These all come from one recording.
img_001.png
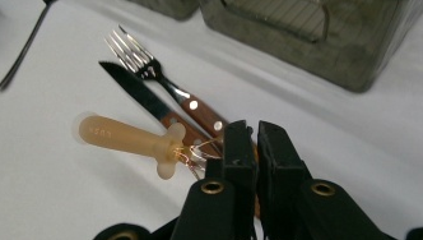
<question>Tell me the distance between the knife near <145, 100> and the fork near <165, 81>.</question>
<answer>Roughly 22 millimetres.</answer>
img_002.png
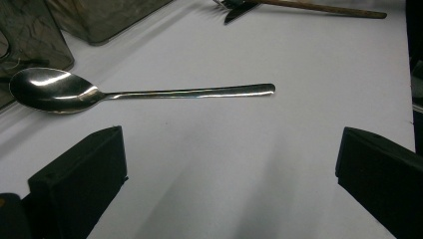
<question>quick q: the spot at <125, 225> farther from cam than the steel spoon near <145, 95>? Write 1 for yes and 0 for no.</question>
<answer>0</answer>
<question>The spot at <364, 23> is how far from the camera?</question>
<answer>Roughly 276 millimetres.</answer>
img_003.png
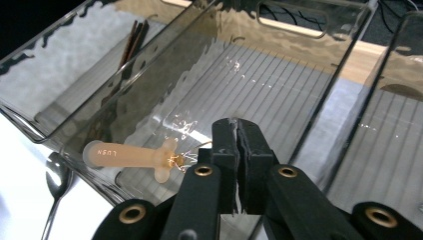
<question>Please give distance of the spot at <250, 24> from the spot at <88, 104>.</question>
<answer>Roughly 221 millimetres.</answer>
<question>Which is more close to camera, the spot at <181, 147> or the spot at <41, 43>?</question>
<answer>The spot at <181, 147>.</answer>
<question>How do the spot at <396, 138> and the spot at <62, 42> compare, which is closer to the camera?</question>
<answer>The spot at <396, 138>.</answer>
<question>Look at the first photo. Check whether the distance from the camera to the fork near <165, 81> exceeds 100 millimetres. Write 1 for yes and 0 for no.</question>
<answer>1</answer>
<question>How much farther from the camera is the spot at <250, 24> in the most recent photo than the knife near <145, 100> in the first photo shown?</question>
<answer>67 millimetres.</answer>
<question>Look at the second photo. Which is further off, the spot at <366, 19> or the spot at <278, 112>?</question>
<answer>The spot at <366, 19>.</answer>
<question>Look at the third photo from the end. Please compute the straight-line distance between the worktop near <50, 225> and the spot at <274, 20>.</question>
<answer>Roughly 202 millimetres.</answer>
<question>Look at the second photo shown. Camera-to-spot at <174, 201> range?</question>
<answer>Roughly 123 millimetres.</answer>
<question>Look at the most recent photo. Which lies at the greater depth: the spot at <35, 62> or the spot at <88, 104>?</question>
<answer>The spot at <35, 62>.</answer>
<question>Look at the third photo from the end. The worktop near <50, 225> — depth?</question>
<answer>Roughly 187 millimetres.</answer>
